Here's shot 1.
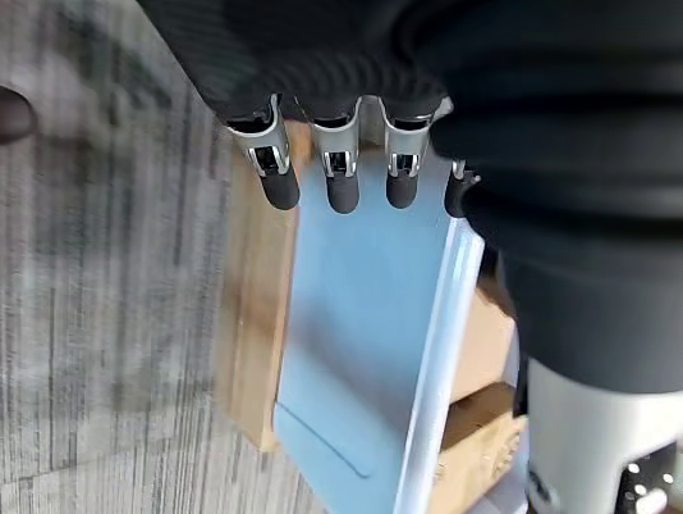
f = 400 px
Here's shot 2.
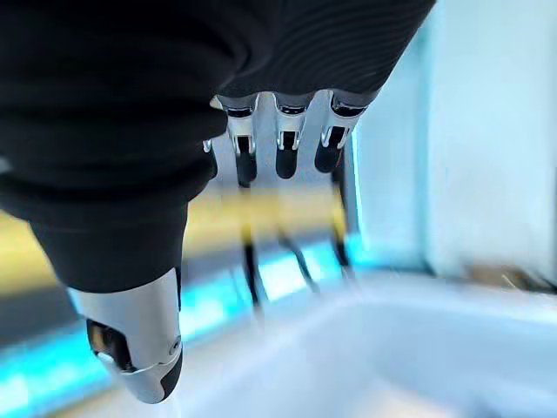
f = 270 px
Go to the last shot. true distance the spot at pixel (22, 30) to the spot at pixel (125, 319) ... 7 centimetres
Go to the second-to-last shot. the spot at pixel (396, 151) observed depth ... 15 centimetres
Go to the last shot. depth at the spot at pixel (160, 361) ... 9 centimetres
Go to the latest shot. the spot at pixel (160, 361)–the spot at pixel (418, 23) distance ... 12 centimetres
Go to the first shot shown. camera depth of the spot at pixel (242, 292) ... 59 centimetres
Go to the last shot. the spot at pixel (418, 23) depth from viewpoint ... 7 centimetres
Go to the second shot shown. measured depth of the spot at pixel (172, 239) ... 7 centimetres
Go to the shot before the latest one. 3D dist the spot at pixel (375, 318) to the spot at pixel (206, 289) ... 34 centimetres
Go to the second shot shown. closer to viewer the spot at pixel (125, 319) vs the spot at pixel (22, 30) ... the spot at pixel (22, 30)
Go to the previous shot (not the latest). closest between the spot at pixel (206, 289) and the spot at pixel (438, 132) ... the spot at pixel (438, 132)
